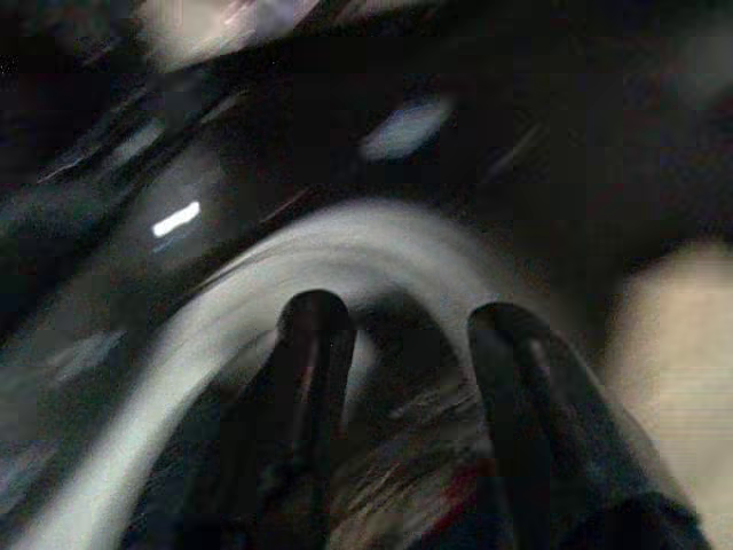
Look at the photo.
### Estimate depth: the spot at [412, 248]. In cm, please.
Approximately 33.0 cm.

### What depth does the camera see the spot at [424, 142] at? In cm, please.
I'd estimate 30.3 cm.

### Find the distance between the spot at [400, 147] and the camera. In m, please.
Estimated at 0.316 m.

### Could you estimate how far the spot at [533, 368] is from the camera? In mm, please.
72 mm.

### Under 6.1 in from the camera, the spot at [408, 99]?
Nope

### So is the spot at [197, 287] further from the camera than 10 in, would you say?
Yep

